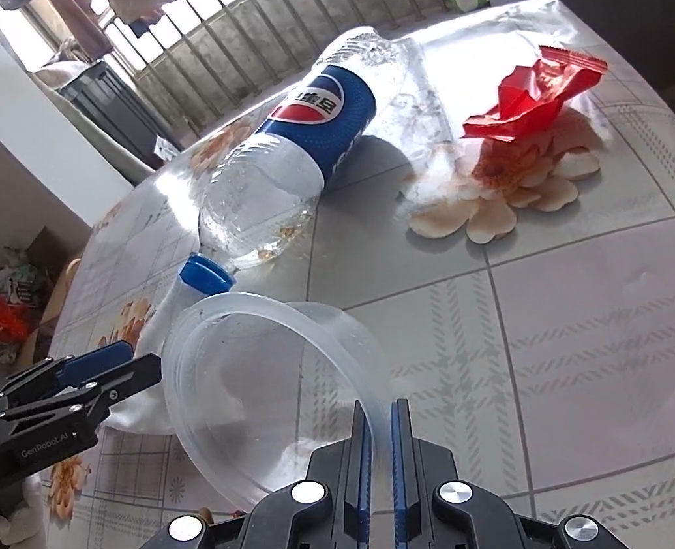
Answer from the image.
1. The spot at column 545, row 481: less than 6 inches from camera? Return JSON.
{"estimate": true}
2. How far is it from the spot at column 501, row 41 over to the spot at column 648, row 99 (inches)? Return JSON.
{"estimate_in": 6}
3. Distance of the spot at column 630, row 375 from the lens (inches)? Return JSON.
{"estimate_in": 4}
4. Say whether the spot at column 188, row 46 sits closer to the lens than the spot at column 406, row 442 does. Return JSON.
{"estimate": false}
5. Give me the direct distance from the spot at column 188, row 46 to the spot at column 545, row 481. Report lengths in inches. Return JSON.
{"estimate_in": 98}
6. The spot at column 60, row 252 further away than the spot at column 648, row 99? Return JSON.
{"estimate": true}
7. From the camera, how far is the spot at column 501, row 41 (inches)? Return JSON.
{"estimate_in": 12}
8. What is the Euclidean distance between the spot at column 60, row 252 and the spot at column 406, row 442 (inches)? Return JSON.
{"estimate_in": 57}
